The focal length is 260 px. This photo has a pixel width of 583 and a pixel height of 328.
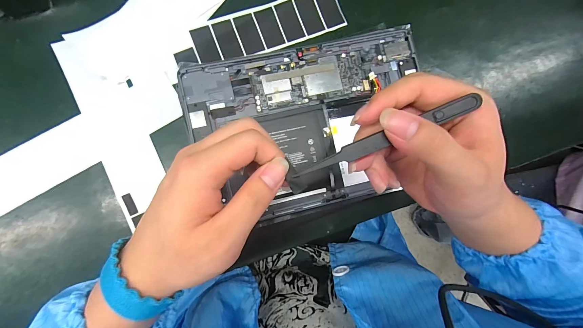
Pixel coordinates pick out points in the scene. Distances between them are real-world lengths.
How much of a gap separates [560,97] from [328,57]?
1.069 feet

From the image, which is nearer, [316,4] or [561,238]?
[561,238]

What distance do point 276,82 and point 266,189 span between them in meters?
0.156

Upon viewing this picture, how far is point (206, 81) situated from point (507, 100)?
1.253 feet

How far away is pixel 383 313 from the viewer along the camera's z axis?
0.766 ft

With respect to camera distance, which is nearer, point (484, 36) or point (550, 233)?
point (550, 233)

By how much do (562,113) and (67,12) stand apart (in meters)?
0.632

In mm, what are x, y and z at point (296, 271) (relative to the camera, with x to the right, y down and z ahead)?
(6, 147, 360)

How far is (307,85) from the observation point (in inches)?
11.08

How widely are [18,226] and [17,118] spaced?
119 mm

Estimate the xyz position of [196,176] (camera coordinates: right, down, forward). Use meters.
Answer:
(-0.052, 0.007, 0.143)

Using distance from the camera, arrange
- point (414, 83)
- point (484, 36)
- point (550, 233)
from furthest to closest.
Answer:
point (484, 36), point (550, 233), point (414, 83)

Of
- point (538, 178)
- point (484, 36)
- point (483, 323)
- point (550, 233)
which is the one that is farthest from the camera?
point (538, 178)

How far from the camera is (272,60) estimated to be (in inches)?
10.99

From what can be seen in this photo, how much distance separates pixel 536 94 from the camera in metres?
0.351

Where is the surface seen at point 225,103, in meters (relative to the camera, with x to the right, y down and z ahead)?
(-0.068, -0.063, 0.272)

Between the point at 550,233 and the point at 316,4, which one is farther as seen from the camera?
the point at 316,4

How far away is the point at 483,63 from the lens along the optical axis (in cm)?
34.5

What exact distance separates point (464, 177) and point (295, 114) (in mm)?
174

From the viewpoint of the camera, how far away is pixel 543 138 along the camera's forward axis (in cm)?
35.8

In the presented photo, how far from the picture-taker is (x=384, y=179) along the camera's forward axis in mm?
170

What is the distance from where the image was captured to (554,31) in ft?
1.152

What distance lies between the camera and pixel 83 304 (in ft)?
0.562
